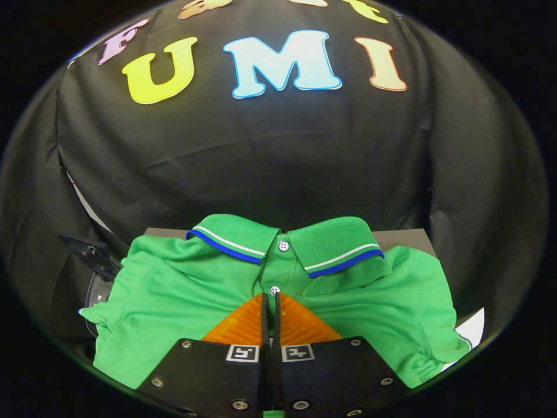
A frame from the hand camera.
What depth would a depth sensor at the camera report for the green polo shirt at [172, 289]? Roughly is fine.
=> The green polo shirt at [172, 289] sits about 16 cm away.
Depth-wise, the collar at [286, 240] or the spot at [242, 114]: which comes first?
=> The collar at [286, 240] is in front.
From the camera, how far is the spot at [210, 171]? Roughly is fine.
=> Depth: 68 cm.
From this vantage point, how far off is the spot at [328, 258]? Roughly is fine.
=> Its depth is about 15 cm.
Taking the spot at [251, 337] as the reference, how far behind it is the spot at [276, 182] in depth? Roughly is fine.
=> Close to 65 cm.
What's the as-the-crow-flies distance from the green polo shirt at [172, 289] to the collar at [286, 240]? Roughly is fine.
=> My estimate is 13 cm.
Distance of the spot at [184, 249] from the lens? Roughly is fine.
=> It's 17 cm away.
